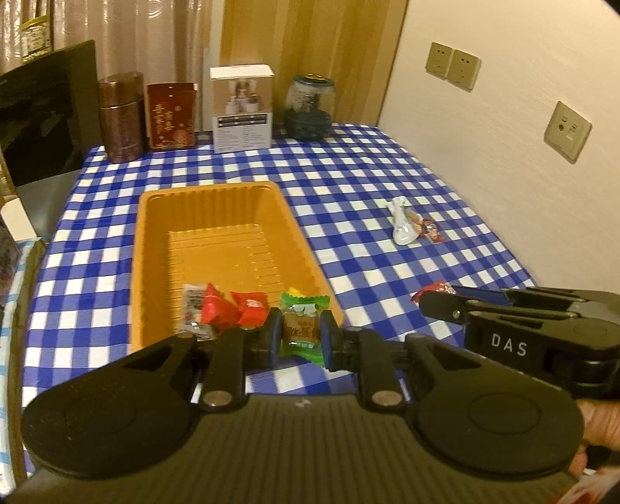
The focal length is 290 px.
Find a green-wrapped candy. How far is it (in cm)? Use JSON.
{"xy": [302, 327], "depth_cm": 13.8}
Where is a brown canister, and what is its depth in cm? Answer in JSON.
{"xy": [121, 116], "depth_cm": 48.1}
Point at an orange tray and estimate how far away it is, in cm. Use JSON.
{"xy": [217, 202], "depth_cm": 42.8}
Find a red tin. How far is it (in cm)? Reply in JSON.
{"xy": [171, 115], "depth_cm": 54.0}
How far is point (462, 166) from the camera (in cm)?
60.0
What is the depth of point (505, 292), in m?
0.163
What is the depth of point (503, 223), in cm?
51.5
